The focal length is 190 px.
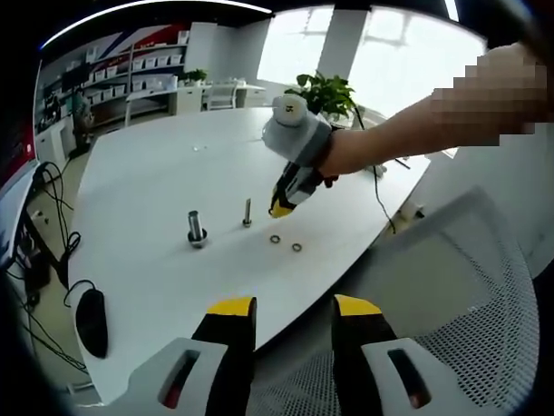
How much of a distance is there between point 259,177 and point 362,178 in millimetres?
389

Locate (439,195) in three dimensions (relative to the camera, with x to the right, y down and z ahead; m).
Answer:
(2.046, -0.169, 1.771)

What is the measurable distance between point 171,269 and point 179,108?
402.3cm

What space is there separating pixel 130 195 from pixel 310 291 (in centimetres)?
47.0

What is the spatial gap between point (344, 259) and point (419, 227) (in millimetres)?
173

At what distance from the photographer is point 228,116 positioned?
1022mm

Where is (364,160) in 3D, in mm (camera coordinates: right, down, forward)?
(105, -58, 207)

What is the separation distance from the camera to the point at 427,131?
5.85 inches

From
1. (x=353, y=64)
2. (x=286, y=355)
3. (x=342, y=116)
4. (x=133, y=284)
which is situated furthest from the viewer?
(x=353, y=64)

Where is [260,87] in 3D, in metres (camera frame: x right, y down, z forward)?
(-0.385, -2.532, 3.455)

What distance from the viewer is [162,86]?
287.9cm

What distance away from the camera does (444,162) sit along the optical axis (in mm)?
1611

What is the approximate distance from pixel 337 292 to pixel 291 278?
8.7 cm

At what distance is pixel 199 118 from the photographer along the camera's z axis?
0.935 m

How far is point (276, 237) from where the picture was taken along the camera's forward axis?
36.8 cm

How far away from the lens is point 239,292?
0.268 meters

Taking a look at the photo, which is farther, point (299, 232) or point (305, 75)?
point (305, 75)

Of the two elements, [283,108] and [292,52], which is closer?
[283,108]

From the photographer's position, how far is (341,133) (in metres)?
0.217

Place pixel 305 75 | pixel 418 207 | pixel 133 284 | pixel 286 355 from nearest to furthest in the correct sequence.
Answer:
1. pixel 286 355
2. pixel 133 284
3. pixel 305 75
4. pixel 418 207

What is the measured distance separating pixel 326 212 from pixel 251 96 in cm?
385.8

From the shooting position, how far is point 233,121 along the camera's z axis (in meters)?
0.956

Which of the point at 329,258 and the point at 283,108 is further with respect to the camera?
the point at 329,258
